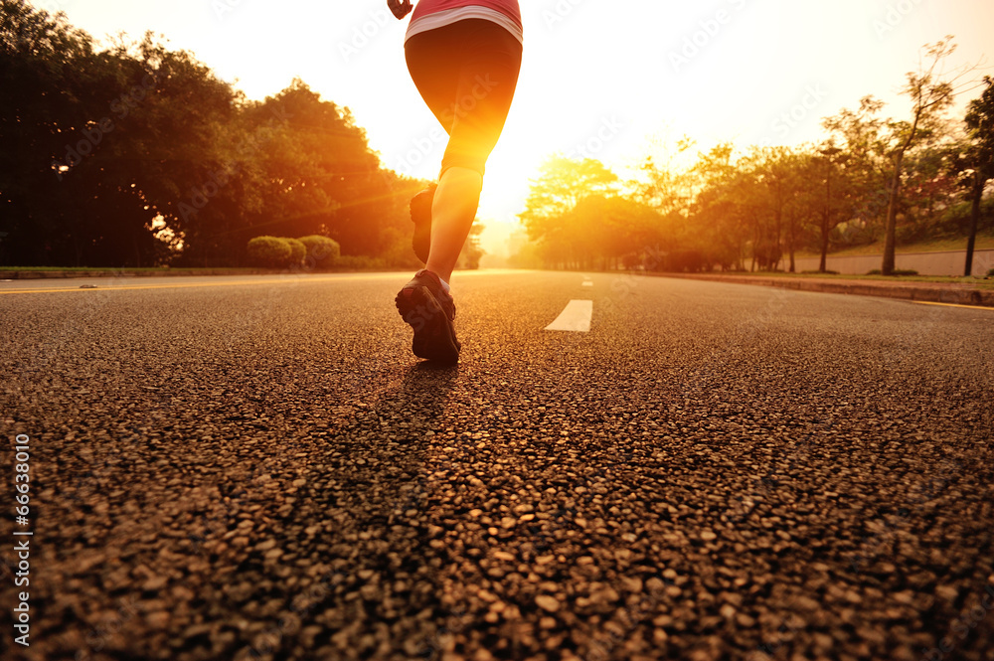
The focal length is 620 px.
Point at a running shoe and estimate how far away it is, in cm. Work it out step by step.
Pixel: (429, 317)
Opposite edges: (415, 274), (444, 362)
Size in pixels = √((444 − 415)² + (362 − 274)²) = 93 px
Physical size ≈ 23.6 cm
Distance from the camera = focal length × physical size / size in pixels = 620 × 23.6 / 93 = 157.3 cm
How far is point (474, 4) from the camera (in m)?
1.712
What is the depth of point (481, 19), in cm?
171.0
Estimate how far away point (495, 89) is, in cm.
178.0
